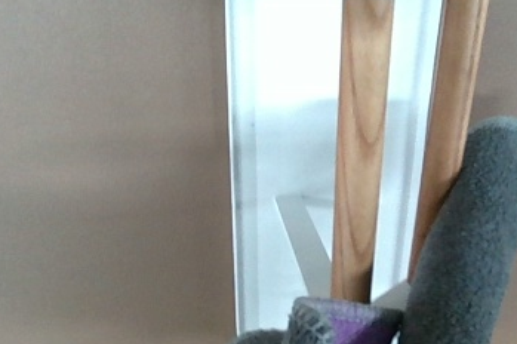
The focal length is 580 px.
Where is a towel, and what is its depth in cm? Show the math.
Location: (467, 285)
Endpoints: (414, 282), (499, 307)
Apparent size = sqrt((499 - 414)^2 + (307 - 282)^2) = 89 px
Physical size: about 3.4 cm
Distance from the camera = focal length * physical size / apparent size = 580 * 3.4 / 89 = 22.2 cm
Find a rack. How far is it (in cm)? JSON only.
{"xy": [282, 63], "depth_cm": 28.8}
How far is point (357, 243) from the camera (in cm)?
19.4
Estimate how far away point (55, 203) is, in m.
0.302
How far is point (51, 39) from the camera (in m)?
0.266
